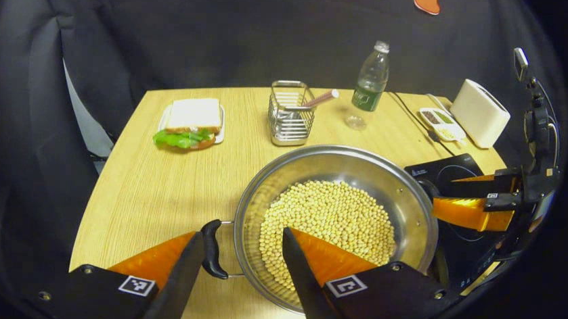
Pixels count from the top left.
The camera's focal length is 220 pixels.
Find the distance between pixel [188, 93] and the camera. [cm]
Close to 49.0 centimetres.
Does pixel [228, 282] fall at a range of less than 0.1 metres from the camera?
No.
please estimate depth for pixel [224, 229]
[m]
It's about 0.268 metres away.
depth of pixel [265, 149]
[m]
Close to 0.388 metres.
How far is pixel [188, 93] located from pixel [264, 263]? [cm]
Looks like 48.0 centimetres.
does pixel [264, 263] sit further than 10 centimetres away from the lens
Yes.
